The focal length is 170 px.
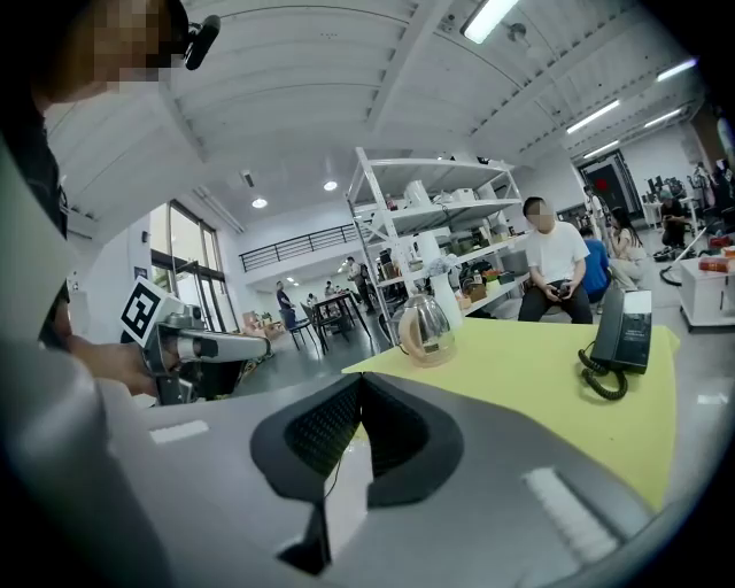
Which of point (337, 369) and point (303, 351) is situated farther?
point (303, 351)

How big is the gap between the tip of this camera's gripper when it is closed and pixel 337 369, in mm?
1898

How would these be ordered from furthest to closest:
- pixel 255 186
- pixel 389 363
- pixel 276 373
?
pixel 255 186
pixel 276 373
pixel 389 363

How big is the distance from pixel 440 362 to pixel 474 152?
143.10 inches

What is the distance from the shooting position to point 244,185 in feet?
14.239

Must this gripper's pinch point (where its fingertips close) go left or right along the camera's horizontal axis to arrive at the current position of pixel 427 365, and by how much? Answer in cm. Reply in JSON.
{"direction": "right", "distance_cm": 19.6}

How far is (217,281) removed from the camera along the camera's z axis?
15.870 feet

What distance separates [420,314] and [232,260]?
7480mm

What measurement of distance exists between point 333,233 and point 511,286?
655.0 cm

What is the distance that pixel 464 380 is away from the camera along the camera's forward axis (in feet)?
1.181

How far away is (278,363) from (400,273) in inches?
99.59

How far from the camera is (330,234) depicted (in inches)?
271.43

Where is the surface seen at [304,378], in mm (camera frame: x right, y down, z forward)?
(-671, 1023, 1776)

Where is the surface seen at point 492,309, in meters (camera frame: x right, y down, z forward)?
(1.571, 0.270, 1.858)

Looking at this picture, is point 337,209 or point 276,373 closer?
point 276,373

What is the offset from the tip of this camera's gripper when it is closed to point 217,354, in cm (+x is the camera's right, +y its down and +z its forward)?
(-15.3, 2.0, 4.3)

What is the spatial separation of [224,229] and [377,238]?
23.673 ft

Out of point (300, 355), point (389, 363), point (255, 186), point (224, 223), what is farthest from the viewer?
point (224, 223)

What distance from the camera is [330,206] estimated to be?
6902 millimetres

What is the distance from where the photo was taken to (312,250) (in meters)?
6.687

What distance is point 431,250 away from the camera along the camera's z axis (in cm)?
118.2

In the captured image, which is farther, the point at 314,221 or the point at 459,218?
the point at 314,221

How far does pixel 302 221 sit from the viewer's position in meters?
6.668

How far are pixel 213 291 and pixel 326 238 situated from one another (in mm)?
4511

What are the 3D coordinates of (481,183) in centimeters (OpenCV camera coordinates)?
(155.4, -138.7, 184.8)

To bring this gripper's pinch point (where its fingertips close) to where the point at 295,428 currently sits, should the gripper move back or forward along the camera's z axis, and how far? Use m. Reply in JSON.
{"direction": "back", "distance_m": 0.057}

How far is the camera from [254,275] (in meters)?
6.231
